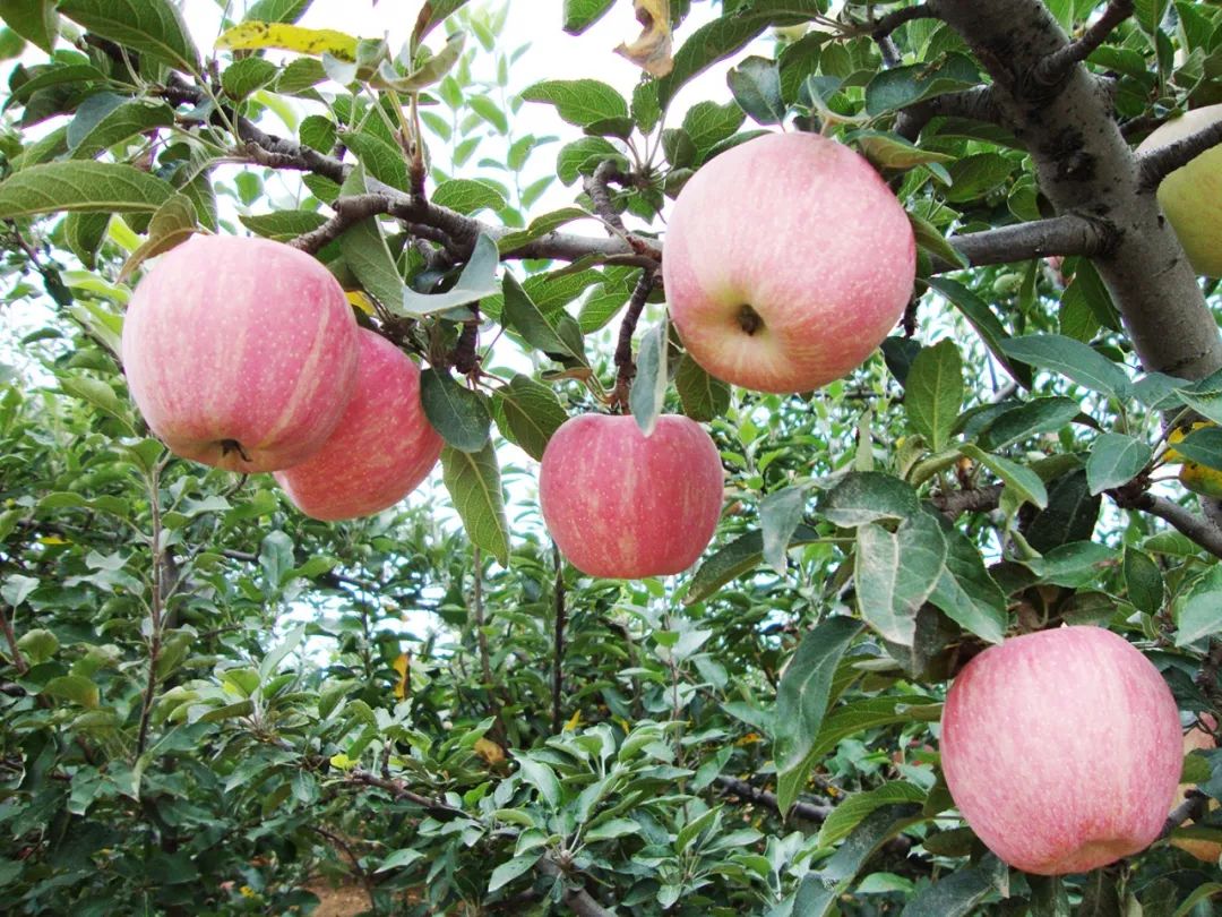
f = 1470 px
To grasp the small apple at (788,263), the gripper must open about 85mm.
The span of the tree branch at (1034,242) from edge to edge is 14mm.
From the camera's viewpoint, the farther of the green leaf at (809,690) and the tree branch at (1034,242) is the tree branch.
The small apple at (788,263) is at a depth of 497mm.
Relative to the camera, the yellow leaf at (289,40) sits at a depth of 528mm.
